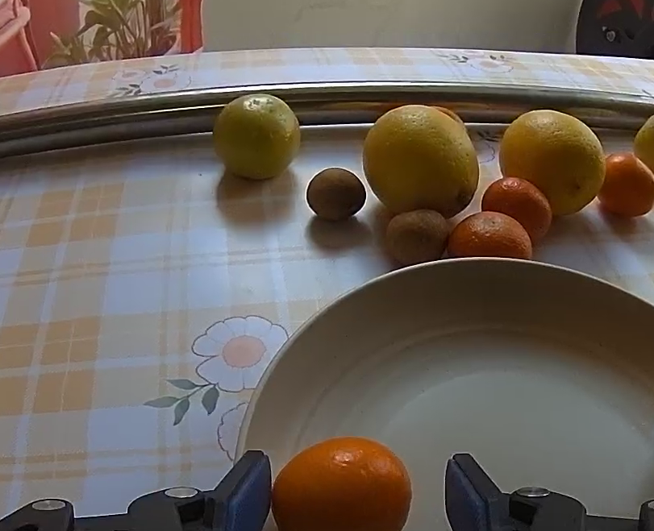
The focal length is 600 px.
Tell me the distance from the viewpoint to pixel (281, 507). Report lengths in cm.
15.2

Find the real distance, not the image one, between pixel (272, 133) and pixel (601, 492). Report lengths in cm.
23.0

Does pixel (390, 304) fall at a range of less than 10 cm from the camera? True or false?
false

